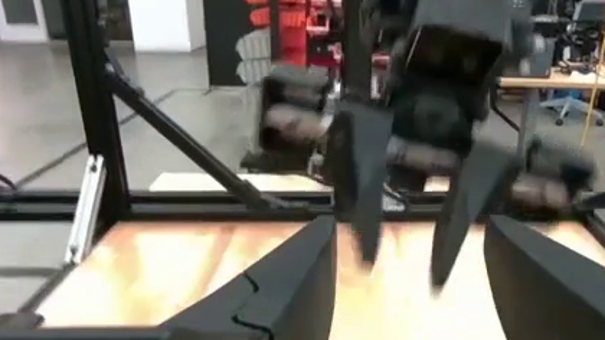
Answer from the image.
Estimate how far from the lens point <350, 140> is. That's 0.236 metres.
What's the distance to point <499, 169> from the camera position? 0.233 metres or so.
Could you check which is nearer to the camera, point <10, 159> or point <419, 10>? Point <419, 10> is closer to the camera.
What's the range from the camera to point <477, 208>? Looks like 0.223 metres.
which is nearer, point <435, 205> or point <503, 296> Point <503, 296> is nearer the lens.
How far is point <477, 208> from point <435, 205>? Roughly 0.516 metres.
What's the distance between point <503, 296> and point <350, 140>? approx 0.153 metres
